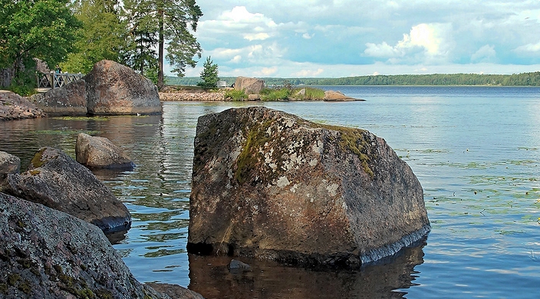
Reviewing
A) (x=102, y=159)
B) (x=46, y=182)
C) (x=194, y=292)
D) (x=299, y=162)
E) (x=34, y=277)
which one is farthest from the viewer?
(x=102, y=159)

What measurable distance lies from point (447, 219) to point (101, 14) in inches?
2513

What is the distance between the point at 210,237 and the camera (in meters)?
10.9

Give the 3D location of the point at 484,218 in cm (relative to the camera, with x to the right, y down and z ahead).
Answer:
(423, 137, 1361)

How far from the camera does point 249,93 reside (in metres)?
79.1

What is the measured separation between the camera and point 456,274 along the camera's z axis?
9931 mm

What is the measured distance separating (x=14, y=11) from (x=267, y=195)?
44493 millimetres

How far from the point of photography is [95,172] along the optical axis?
64.2ft

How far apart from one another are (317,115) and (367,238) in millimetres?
43074

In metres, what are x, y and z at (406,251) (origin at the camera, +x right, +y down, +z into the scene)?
(2.19, 1.64, 11.07)

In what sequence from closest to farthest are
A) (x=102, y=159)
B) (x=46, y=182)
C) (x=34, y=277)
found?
(x=34, y=277), (x=46, y=182), (x=102, y=159)

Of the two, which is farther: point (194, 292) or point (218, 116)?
point (218, 116)

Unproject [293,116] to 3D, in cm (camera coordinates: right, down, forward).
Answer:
(36, -50, 1077)

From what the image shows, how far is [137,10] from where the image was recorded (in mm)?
78428

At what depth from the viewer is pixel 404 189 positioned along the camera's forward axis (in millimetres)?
11502

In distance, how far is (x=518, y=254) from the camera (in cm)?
1091

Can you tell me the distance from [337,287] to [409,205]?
9.43ft

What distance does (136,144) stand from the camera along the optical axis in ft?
92.1

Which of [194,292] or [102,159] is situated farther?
[102,159]

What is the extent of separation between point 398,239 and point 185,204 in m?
5.48

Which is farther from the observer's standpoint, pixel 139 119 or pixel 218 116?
pixel 139 119

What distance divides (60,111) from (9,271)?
4626 cm

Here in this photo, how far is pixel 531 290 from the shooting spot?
9151 mm
